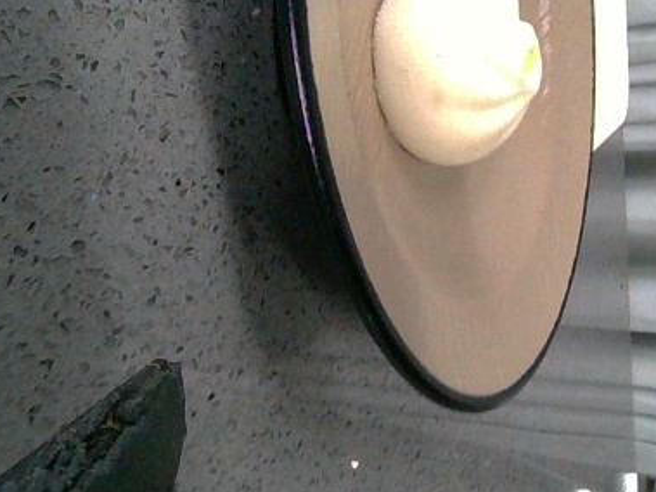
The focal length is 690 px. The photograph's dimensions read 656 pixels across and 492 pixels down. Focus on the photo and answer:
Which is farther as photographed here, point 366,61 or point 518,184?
point 518,184

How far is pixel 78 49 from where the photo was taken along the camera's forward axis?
13.8 cm

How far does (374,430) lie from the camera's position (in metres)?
0.239

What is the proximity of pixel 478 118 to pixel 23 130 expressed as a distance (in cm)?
10.8

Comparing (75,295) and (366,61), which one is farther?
(366,61)

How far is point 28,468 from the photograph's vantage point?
0.253 feet

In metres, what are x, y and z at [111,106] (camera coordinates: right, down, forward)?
(-0.044, -0.029, 0.144)

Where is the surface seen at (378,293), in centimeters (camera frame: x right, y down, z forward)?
(1.0, 1.0, 13.9)

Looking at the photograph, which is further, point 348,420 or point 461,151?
point 348,420

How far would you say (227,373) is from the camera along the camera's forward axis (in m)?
0.175

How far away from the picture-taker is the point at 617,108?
0.523m

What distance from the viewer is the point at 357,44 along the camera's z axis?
0.576 ft

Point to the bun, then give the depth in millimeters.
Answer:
[452, 58], 170 millimeters

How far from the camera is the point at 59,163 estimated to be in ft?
0.443

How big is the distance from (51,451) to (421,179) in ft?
0.497

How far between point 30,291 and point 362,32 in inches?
3.99

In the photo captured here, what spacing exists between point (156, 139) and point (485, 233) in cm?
13.3

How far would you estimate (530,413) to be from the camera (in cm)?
39.0
